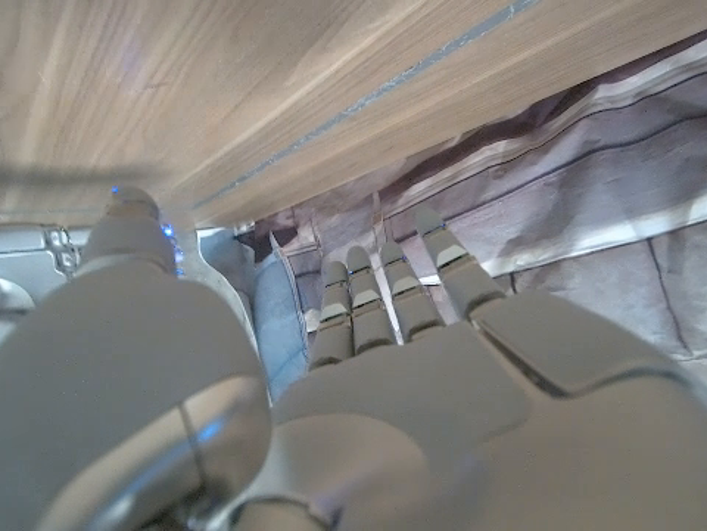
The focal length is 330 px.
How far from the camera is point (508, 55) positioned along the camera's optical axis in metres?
0.336

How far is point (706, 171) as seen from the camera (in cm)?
39.6

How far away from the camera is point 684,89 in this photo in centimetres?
41.2

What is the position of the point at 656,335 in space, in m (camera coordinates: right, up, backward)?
(0.391, -0.084, -0.427)

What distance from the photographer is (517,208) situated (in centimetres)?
50.9

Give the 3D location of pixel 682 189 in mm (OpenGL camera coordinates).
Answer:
(406, 85, -411)

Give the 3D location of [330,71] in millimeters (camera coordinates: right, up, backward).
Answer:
(-20, 157, -295)

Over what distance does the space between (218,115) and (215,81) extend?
0.059m

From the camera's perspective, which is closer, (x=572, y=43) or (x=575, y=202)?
(x=572, y=43)

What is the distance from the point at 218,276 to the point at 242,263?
0.302 feet

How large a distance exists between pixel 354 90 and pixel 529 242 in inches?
13.43

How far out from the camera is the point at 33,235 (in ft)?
1.032

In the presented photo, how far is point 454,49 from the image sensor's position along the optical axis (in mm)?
303

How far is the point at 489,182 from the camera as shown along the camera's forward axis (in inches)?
20.20

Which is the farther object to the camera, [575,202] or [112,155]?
[575,202]

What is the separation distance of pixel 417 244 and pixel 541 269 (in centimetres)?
19.3

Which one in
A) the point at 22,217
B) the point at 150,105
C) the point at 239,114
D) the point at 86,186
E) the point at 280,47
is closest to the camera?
the point at 280,47

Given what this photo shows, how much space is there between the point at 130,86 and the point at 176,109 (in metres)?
0.048

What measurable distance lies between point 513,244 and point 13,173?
0.640 m

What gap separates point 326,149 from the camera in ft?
1.607

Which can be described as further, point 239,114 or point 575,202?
point 575,202

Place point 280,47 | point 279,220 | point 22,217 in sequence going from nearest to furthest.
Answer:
point 280,47, point 22,217, point 279,220

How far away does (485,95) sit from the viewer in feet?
1.378
